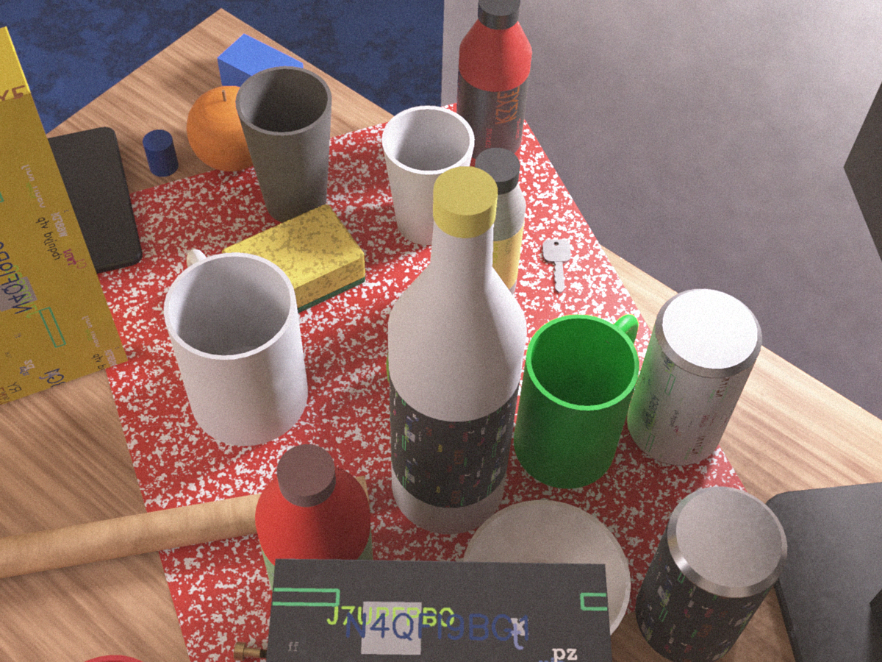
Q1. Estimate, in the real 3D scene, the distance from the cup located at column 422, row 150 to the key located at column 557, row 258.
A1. Approximately 13.1 cm.

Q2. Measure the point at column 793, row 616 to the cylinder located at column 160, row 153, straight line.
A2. Approximately 57.1 cm.

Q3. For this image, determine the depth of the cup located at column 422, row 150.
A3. Approximately 90.1 cm.

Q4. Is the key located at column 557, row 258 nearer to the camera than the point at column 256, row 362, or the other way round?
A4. The point at column 256, row 362.

